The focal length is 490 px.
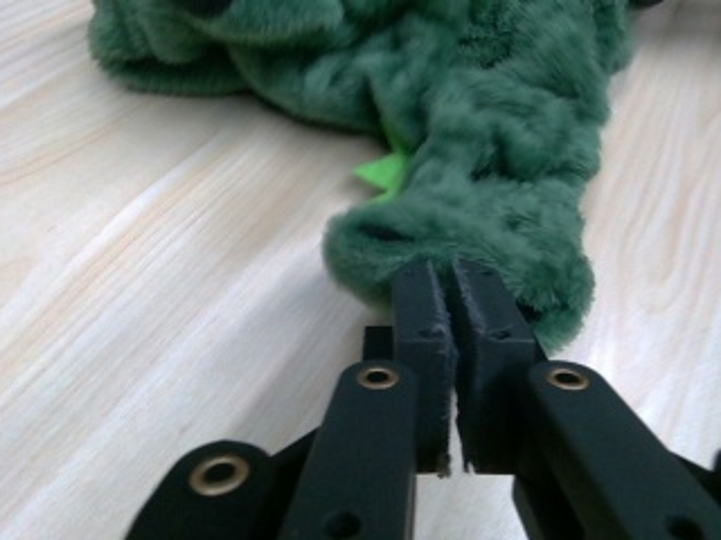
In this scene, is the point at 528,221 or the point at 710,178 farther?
the point at 710,178

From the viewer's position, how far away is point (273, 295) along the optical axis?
146 mm

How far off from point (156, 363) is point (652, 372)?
0.145 m

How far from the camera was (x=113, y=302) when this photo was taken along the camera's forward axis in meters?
0.140

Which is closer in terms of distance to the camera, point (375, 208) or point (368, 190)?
point (375, 208)

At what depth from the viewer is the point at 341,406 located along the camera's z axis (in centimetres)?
6.5

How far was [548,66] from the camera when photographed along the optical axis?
15.7cm

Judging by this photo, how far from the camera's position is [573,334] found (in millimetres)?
120

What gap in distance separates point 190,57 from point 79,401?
0.116m

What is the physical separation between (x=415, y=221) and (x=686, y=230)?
12.8 cm

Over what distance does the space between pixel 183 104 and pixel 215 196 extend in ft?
0.148

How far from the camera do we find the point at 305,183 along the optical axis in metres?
0.170

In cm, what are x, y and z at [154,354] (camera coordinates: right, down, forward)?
(-5.4, 2.2, 13.3)

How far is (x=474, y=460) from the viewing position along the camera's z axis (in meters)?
0.077

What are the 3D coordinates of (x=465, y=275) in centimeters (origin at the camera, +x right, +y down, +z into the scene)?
(2.1, 0.1, 9.6)

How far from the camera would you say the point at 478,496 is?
0.400 feet

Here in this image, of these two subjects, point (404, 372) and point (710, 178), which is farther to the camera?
point (710, 178)
